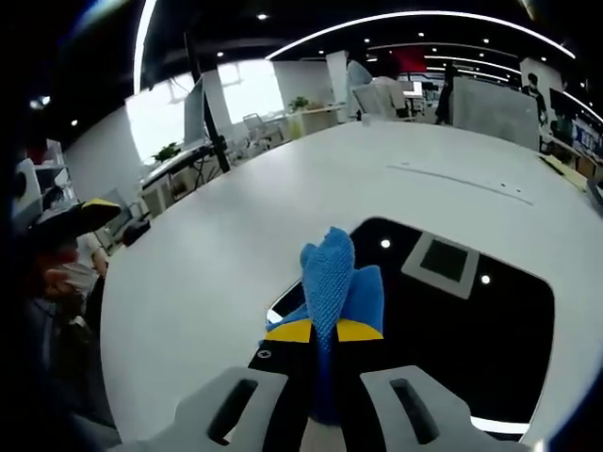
1. Which one is closer to the lens, point (260, 66) or point (171, 349), in this image?
1. point (260, 66)
2. point (171, 349)
2
2. Please compare the blue cleaning cloth at (332, 282) and point (429, 139) and say which is nearer to the camera.
1. the blue cleaning cloth at (332, 282)
2. point (429, 139)
1
3. Let me know the depth of point (240, 159).
1. 390 cm
2. 1619 cm
3. 795 cm
1
4. i need the depth for point (323, 168)
1. 279 cm
2. 39 cm
3. 75 cm
4. 145 cm
2
